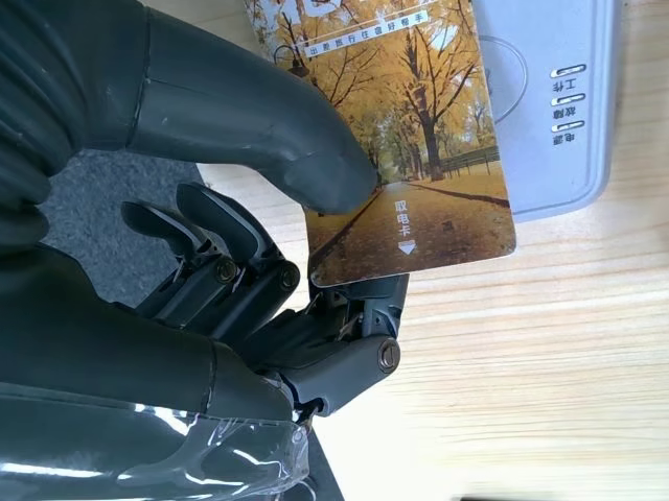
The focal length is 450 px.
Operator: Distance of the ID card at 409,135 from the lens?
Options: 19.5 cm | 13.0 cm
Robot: 13.0 cm
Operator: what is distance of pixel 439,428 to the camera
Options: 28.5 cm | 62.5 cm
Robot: 28.5 cm
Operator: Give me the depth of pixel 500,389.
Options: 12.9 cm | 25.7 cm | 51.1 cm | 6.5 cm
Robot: 25.7 cm
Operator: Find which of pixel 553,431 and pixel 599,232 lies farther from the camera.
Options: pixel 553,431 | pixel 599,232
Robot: pixel 553,431
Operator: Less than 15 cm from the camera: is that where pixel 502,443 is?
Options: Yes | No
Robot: No
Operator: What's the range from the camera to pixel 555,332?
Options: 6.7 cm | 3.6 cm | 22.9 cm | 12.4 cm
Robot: 22.9 cm
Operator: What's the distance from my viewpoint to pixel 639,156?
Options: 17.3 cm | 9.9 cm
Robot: 17.3 cm
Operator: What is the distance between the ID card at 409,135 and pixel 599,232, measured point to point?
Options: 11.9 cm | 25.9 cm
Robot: 11.9 cm
